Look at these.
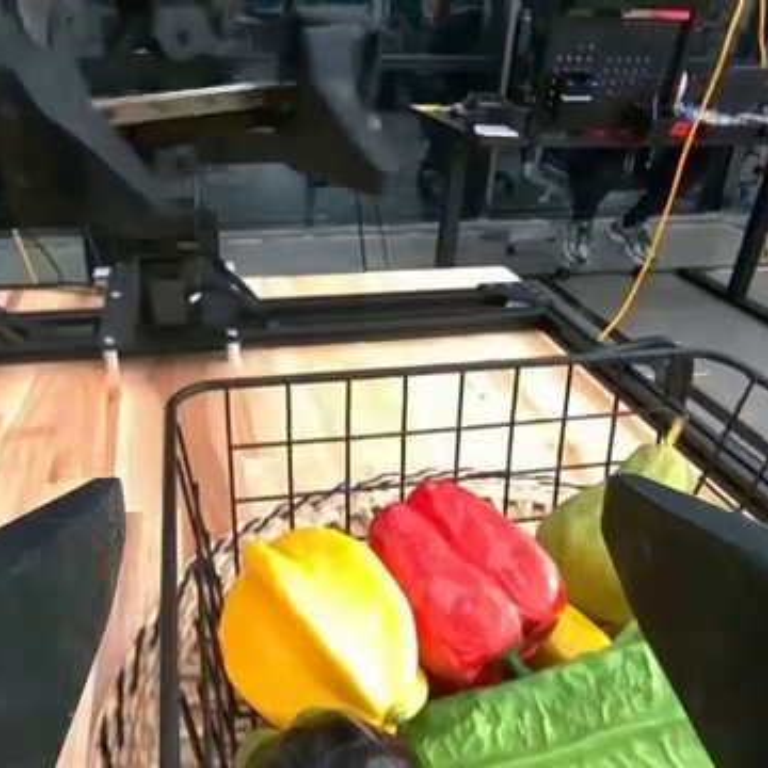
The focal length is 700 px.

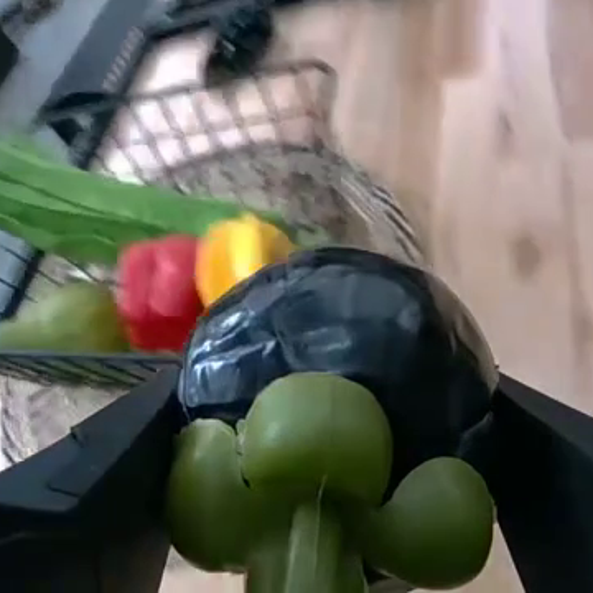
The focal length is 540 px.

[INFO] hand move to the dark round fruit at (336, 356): Left 0.1 inches, then up 0.8 inches, then back 1.0 inches
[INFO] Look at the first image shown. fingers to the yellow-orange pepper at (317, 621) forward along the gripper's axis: 4.2 inches
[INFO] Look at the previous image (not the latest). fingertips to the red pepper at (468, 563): 7.0 inches
